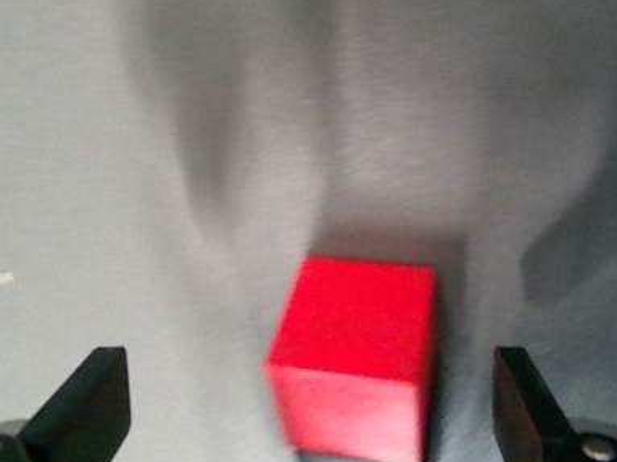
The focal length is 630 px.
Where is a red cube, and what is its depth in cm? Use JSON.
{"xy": [351, 356], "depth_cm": 13.6}
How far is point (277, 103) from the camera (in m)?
0.139
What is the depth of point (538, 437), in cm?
11.3
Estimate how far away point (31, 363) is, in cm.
21.4
